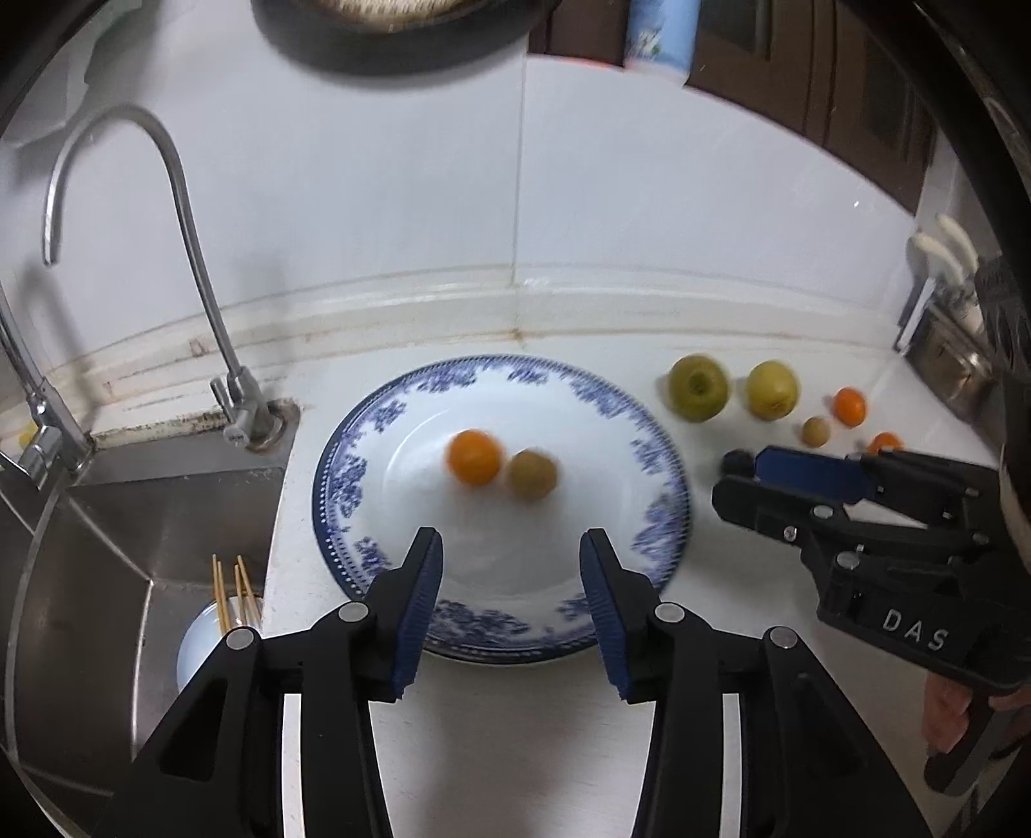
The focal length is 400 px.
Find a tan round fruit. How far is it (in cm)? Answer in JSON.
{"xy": [531, 475], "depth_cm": 20.4}
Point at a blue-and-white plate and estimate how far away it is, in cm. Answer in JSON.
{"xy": [651, 451], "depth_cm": 23.7}
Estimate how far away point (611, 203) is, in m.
0.280
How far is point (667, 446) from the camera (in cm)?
23.8
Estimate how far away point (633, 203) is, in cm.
28.1
